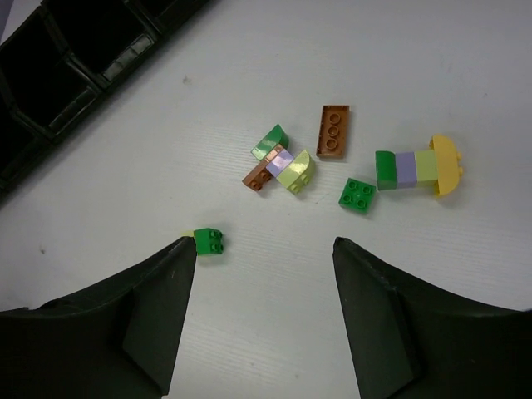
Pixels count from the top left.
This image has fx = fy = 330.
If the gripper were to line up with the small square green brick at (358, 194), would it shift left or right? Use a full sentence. From the hand's current position, the small square green brick at (358, 194) is to the right.
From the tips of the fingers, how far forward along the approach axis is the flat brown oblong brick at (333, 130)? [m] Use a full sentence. The remaining forward travel before the fingers are even with the flat brown oblong brick at (333, 130) is 0.234 meters.
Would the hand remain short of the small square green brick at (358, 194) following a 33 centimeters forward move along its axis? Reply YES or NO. NO
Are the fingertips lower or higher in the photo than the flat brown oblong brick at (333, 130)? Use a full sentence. In the photo, the fingertips appear lower than the flat brown oblong brick at (333, 130).
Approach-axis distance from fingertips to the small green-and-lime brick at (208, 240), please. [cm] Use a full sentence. The approach depth from the fingertips to the small green-and-lime brick at (208, 240) is about 13.7 centimeters.
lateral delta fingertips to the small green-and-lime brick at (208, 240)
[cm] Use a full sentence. The left/right displacement of the small green-and-lime brick at (208, 240) relative to the tool tip is 6.7 centimeters to the left.
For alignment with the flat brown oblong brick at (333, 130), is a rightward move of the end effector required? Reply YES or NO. YES
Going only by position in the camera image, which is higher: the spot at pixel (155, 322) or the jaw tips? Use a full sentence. The jaw tips are higher in the camera image.
